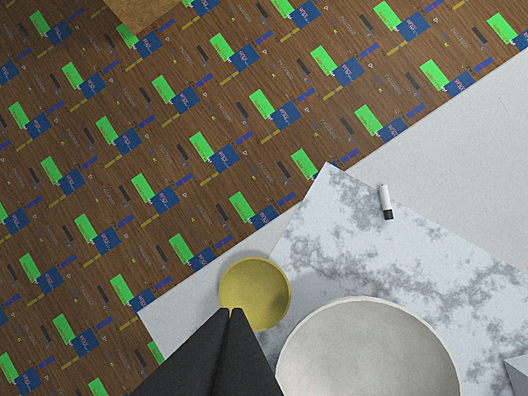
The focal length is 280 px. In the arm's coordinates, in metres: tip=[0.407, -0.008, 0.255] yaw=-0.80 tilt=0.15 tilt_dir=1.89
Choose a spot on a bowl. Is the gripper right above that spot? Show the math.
Bowl: pixel (256, 291)
Where the gripper would land: (270, 250)
Offset right in the picture ~ -0.018 m
Offset up in the picture ~ -0.053 m
Picture right, in the arm's axes = (cos(yaw), sin(yaw)) = (cos(-0.80), sin(-0.80)) = (0.697, -0.717)
Picture up, in the arm's axes = (-sin(yaw), cos(yaw)) = (0.717, 0.697)
Move = offset right * picture right + offset up * picture up = -0.018 * (0.697, -0.717) + (-0.053) * (0.717, 0.697) = (-0.051, -0.024) m
Target = tip + move = (0.407, -0.008) + (-0.051, -0.024) = (0.356, -0.032) m
Distance to move = sqrt((-0.051)**2 + (-0.024)**2) = 0.056 m
Lined up (within 0.02 m)? 0.056 >= 0.02, so no
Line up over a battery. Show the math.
Battery: pixel (385, 202)
Where the gripper would land: (270, 250)
Offset right in the picture ~ 0.145 m
Offset up in the picture ~ 0.066 m
Picture right, in the arm's axes = (cos(yaw), sin(yaw)) = (cos(-0.80), sin(-0.80)) = (0.697, -0.717)
Picture up, in the arm's axes = (-sin(yaw), cos(yaw)) = (0.717, 0.697)
Move = offset right * picture right + offset up * picture up = 0.145 * (0.697, -0.717) + 0.066 * (0.717, 0.697) = (0.148, -0.058) m
Target = tip + move = (0.407, -0.008) + (0.148, -0.058) = (0.555, -0.066) m
Distance to move = sqrt(0.148**2 + (-0.058)**2) = 0.159 m
Lined up before moving (within 0.02 m)? 0.159 >= 0.02, so no
